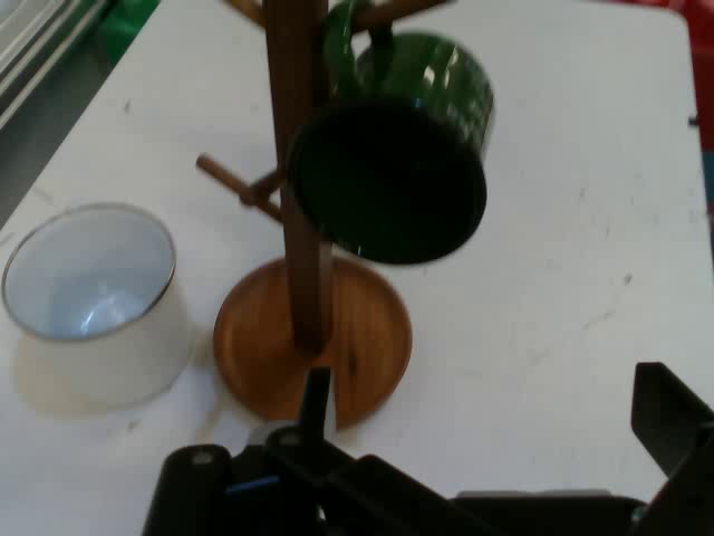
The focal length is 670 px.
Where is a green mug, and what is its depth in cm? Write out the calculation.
Position in the image: (385, 172)
Endpoints: (366, 257), (426, 35)
Apparent size = sqrt((426 - 366)^2 + (257 - 35)^2) = 230 px
Real size: about 10.9 cm
Depth = focal length * real size / apparent size = 670 * 10.9 / 230 = 31.8 cm
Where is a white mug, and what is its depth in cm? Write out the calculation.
Position in the image: (90, 289)
Endpoints: (75, 208), (115, 404)
Apparent size = sqrt((115 - 75)^2 + (404 - 208)^2) = 200 px
Real size: about 14.3 cm
Depth = focal length * real size / apparent size = 670 * 14.3 / 200 = 47.9 cm
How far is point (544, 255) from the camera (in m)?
0.586
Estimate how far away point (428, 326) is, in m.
0.541
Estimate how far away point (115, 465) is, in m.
0.470
